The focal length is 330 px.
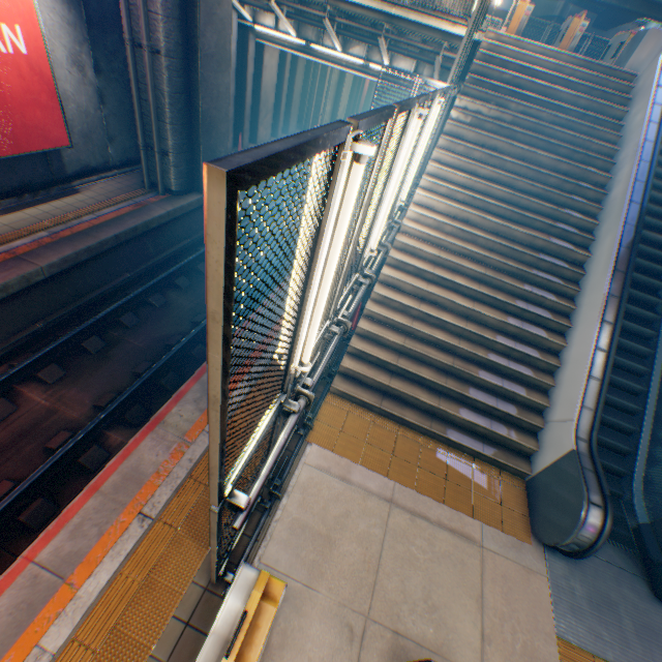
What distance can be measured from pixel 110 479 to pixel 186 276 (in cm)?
680

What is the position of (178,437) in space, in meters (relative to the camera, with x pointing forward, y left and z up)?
(5.29, 2.44, -1.69)

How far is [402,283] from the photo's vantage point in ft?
23.1

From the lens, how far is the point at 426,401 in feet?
20.8

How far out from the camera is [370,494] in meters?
5.29

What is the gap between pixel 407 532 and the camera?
16.4 feet

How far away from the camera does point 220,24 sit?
9.36m

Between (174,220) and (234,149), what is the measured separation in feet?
24.0

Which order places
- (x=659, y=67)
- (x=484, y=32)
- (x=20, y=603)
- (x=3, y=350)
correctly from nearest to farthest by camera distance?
(x=20, y=603) < (x=3, y=350) < (x=659, y=67) < (x=484, y=32)

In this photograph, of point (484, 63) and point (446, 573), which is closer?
point (446, 573)

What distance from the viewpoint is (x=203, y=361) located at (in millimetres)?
7984

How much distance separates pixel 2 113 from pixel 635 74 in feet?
49.9

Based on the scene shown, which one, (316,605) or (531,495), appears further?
(531,495)

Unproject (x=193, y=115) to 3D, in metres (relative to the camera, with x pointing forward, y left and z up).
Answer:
(10.19, 4.22, 6.64)

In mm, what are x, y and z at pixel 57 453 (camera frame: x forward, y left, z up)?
(5480, 4530, -2029)

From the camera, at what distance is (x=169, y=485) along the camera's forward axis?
15.5 feet

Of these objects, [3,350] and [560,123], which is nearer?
[3,350]

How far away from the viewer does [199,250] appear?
37.1 ft

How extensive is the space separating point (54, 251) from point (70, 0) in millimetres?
6336

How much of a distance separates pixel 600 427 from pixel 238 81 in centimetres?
1773

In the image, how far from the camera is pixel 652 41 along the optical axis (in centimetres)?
843

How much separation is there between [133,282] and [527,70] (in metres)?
12.1

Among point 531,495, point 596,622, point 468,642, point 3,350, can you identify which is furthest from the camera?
point 3,350
